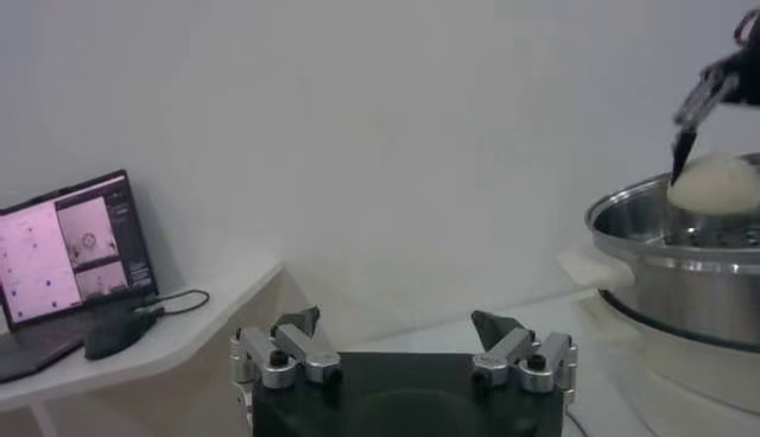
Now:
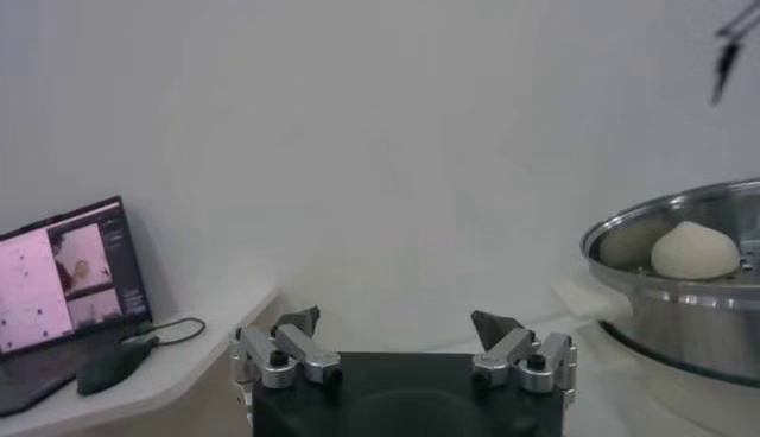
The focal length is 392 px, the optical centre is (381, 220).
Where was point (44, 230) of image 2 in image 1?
[52, 203]
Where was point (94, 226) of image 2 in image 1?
[100, 199]
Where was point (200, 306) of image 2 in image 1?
[204, 279]
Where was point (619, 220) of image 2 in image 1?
[626, 194]
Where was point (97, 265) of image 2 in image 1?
[104, 238]
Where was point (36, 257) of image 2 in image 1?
[44, 229]
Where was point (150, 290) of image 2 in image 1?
[155, 263]
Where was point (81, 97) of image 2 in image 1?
[85, 69]
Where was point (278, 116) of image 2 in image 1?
[282, 90]
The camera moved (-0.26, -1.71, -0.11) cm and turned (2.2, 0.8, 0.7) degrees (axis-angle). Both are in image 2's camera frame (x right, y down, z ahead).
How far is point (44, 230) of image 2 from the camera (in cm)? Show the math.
In image 1: (52, 203)
Lens distortion: small
With the camera's turn undone = (52, 203) rotated by (-2.2, -0.8, -0.7) degrees = (43, 222)
Parallax in y = 222 - 230 = -8 px, too small to triangulate
Depth ≈ 76.0 cm
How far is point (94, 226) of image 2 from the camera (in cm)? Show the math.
In image 1: (100, 199)
Lens distortion: small
With the camera's turn undone = (100, 199) rotated by (-2.2, -0.8, -0.7) degrees = (92, 217)
Parallax in y = 217 - 226 = -9 px, too small to triangulate
Depth ≈ 74.4 cm
